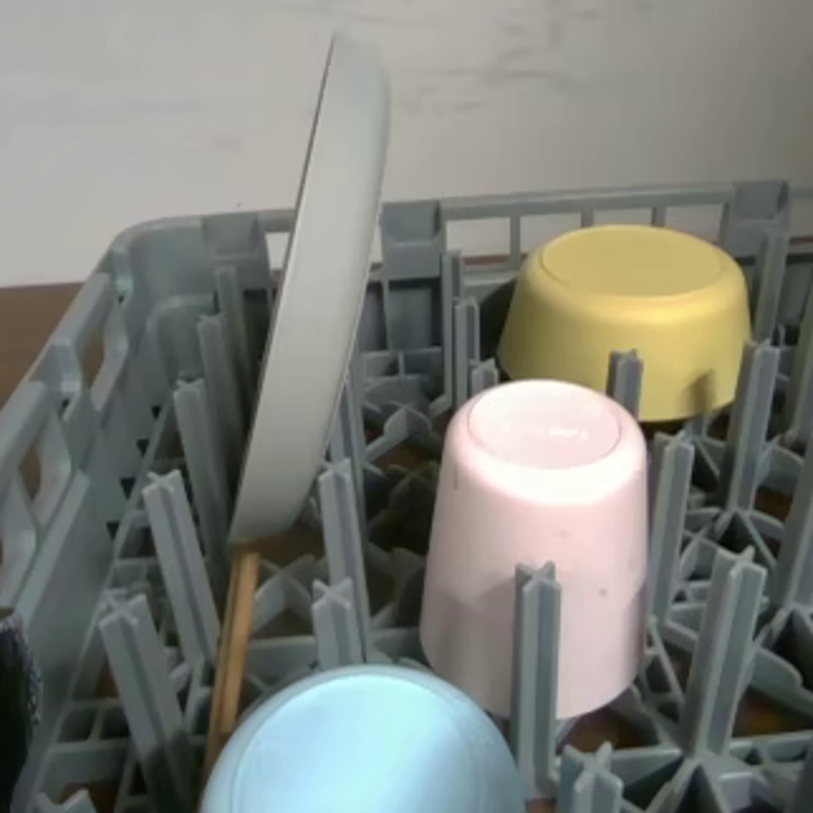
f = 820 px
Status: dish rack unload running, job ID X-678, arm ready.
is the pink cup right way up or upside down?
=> upside down
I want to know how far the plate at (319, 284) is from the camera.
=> 22.9 cm
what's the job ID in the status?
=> The job ID is X-678.
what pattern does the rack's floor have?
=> open lattice grid
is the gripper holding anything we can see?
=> nothing visible
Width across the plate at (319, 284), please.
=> 2.3 cm
